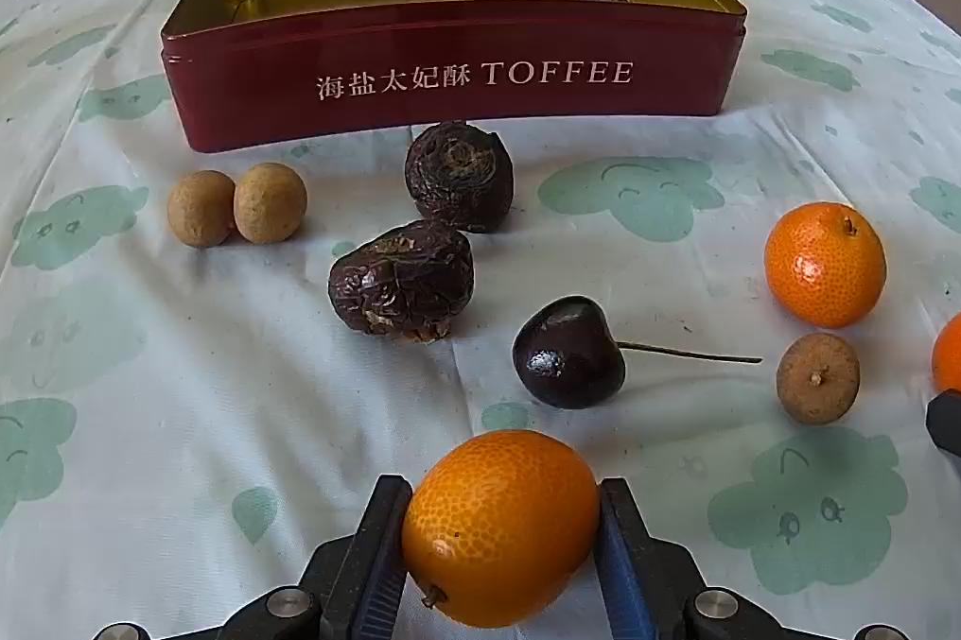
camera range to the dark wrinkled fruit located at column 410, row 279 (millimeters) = 133
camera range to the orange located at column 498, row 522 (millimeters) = 97
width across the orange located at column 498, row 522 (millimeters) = 33
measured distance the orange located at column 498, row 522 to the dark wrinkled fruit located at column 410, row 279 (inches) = 2.4
